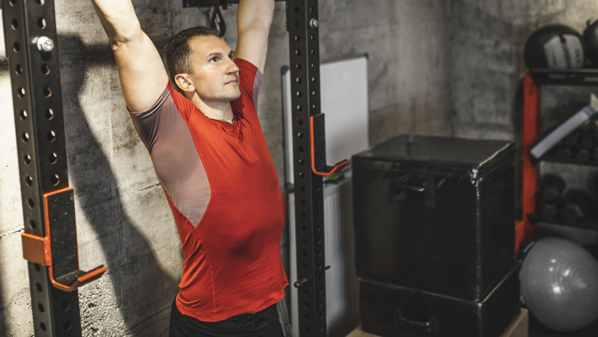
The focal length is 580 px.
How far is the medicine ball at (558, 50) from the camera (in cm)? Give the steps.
Opposite edges: (524, 47), (583, 46)
Real span ≈ 38.8 cm
Span in the image = √((583 - 524)² + (47 - 46)²) = 59 px
Distance from the camera = focal length · real span / span in the image = 580 · 38.8 / 59 = 381.4 cm
